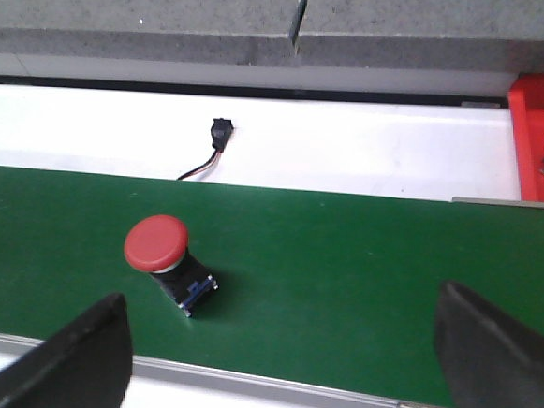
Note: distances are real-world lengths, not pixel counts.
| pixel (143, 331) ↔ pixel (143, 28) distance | 319 mm. |
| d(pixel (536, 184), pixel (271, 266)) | 260 mm. |
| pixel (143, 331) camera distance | 323 mm. |
